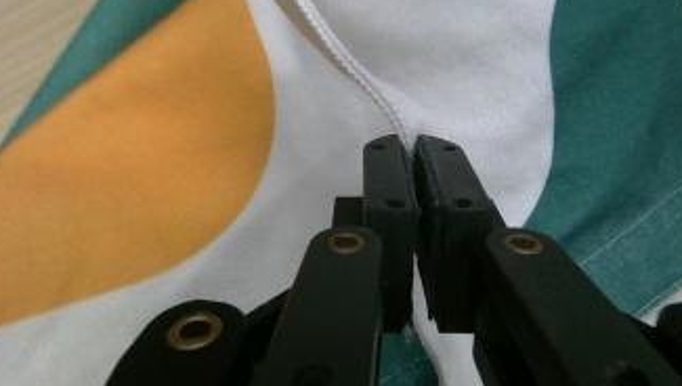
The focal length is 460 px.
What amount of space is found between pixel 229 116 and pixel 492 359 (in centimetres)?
11.7

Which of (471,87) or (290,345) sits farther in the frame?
(471,87)

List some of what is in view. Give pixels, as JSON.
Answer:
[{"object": "bag", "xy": [355, 70]}]

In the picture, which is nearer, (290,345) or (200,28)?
(290,345)

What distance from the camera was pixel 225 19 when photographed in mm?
160

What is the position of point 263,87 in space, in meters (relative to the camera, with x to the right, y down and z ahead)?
(-0.027, -0.037, 0.161)

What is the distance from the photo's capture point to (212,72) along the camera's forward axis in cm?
15.9

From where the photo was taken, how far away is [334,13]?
15.7 centimetres

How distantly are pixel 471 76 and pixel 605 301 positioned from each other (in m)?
0.113

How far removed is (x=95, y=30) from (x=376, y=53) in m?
0.093

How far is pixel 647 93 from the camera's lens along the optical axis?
0.532 feet

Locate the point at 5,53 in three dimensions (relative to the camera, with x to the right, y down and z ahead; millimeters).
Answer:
(-134, -56, 192)

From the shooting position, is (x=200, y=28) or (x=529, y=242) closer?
(x=529, y=242)

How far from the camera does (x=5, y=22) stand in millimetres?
196

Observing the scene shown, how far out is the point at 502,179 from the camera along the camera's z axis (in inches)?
6.00

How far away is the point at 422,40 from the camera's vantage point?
15.7 centimetres

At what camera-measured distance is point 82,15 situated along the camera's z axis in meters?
0.199
